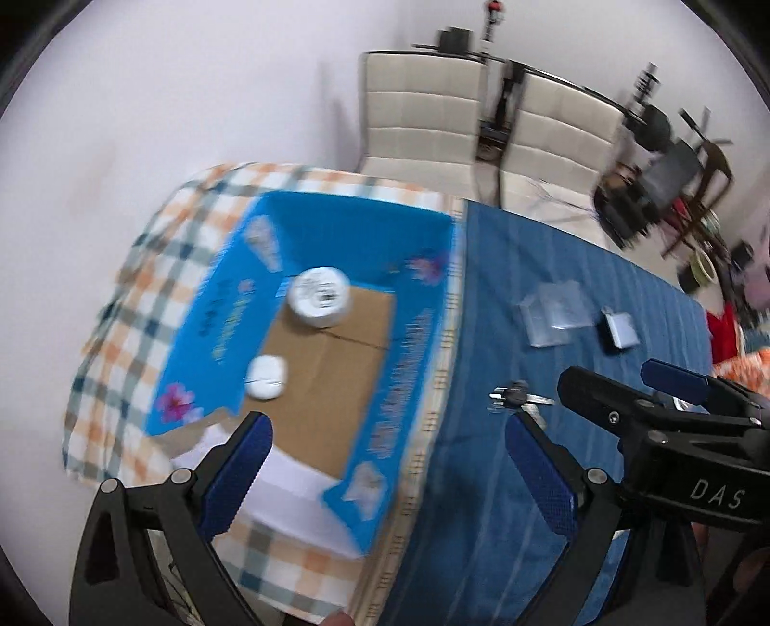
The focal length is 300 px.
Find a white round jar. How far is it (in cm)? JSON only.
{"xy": [320, 297], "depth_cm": 33.3}
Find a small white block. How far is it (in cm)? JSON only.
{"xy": [620, 329], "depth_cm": 32.6}
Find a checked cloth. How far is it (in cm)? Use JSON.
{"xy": [159, 269], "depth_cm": 39.3}
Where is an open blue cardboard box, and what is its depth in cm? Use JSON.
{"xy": [413, 346], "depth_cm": 28.9}
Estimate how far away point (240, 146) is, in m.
0.536
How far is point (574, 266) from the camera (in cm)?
39.2
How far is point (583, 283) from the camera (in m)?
0.381
